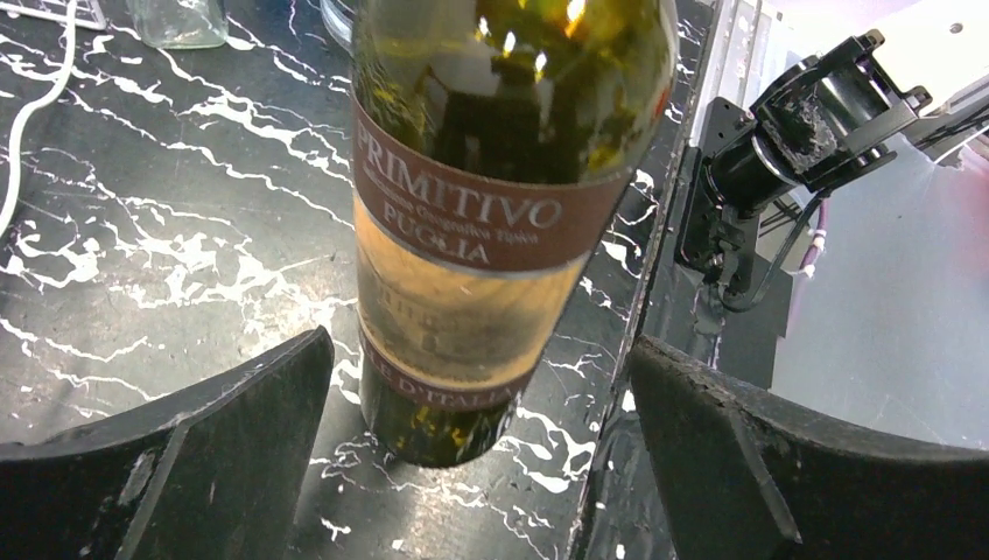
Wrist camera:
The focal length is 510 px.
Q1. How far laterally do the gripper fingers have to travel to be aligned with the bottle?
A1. 0.007 metres right

